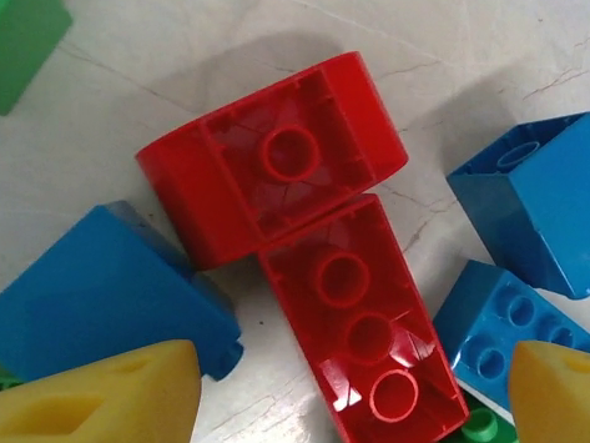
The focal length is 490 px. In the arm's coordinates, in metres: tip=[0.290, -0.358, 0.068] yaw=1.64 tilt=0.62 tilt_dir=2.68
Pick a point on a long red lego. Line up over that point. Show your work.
Long red lego: at (347, 318)
Going straight down, the gripper lands at: (318, 337)
Gap right in the picture ≈ 0.006 m
Gap up in the picture ≈ 0.005 m
Picture right, in the arm's axes = (cos(yaw), sin(yaw)) = (cos(1.64), sin(1.64)) = (-0.069, 0.998)
Picture up, in the arm's axes = (-sin(yaw), cos(yaw)) = (-0.998, -0.069)
Move = gap right × picture right + gap up × picture up = 0.006 × (-0.069, 0.998) + 0.005 × (-0.998, -0.069) = (-0.005, 0.006) m
Target = tip + move = (0.290, -0.358) + (-0.005, 0.006) = (0.285, -0.352) m
Length of the move = √((-0.005)² + 0.006²) = 0.008 m
Lined up before moving (within 0.02 m)? 0.008 < 0.02, so yes
